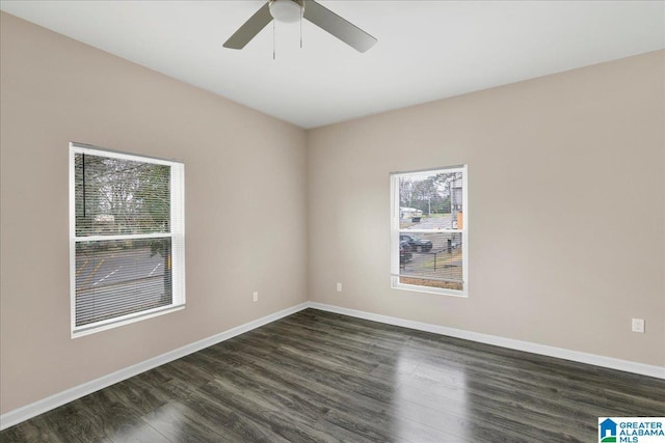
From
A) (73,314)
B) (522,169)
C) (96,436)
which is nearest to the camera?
(96,436)

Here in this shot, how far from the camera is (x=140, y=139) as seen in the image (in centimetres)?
288

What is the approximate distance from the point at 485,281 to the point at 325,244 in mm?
2284

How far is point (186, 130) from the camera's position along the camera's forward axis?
3.26 m

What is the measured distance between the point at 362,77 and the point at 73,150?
2.68 metres

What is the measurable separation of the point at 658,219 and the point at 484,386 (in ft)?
6.88

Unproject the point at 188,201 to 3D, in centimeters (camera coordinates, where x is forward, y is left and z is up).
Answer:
(327, 154, 21)

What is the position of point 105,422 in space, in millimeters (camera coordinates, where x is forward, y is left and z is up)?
(2150, 1597, -1418)

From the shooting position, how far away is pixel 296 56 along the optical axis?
277cm

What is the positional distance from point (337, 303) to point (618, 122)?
382 cm

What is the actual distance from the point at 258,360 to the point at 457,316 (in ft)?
7.62

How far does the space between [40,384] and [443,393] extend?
10.1 ft

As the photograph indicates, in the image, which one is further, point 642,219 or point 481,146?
point 481,146

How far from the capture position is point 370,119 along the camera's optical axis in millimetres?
4324

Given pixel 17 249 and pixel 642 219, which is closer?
pixel 17 249

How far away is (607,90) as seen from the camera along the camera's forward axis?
2.85 m

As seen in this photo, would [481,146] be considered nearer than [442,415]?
No

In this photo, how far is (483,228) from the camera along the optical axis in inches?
137

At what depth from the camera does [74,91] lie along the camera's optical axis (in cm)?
246

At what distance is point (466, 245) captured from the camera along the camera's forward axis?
3.61 m

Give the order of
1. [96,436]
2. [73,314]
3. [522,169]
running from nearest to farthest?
[96,436] → [73,314] → [522,169]

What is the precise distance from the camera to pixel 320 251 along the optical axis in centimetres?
484

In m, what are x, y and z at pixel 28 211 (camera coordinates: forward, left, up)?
(2.23, 2.21, 0.08)
